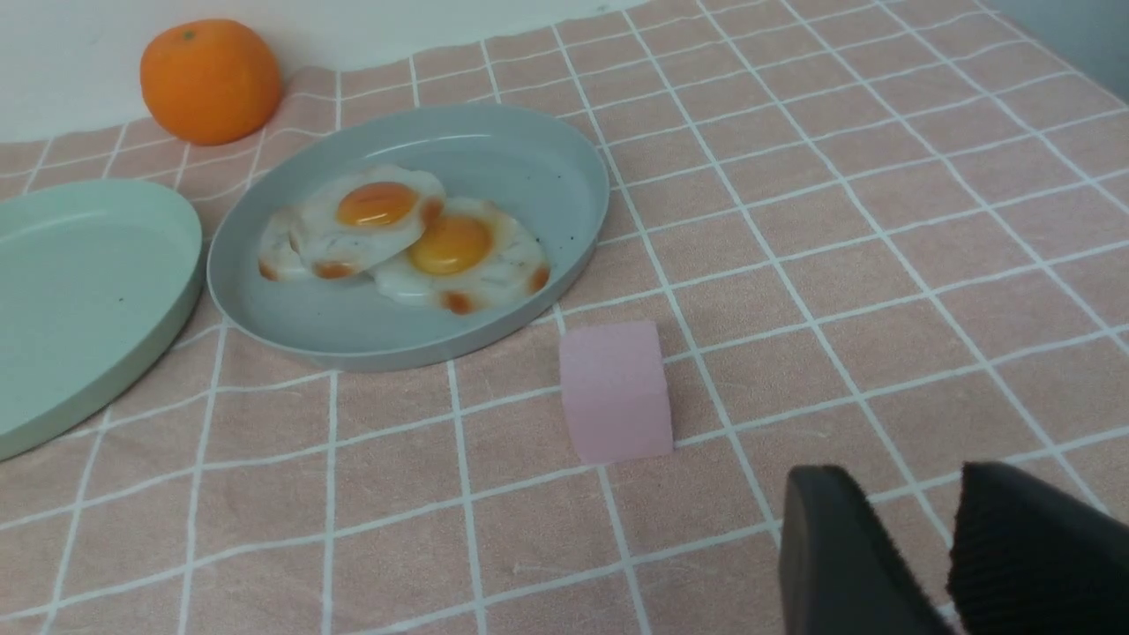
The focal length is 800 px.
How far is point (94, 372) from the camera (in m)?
0.347
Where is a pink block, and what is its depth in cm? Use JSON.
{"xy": [613, 380], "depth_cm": 26.6}
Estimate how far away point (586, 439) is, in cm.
27.6
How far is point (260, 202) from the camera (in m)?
0.402
